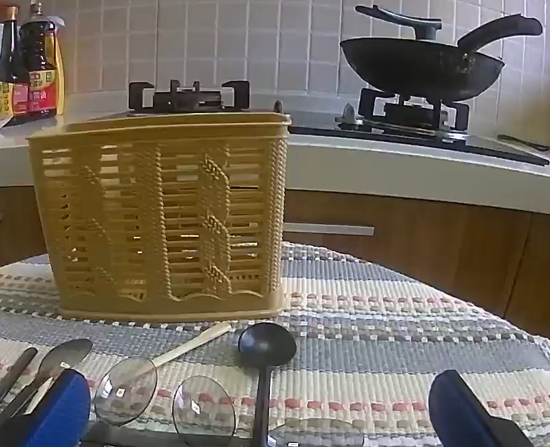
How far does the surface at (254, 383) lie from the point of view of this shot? Somewhere near 24.4 cm.
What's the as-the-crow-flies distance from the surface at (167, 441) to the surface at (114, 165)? It's about 17.5 cm.
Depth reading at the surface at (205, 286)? 29.7 cm.
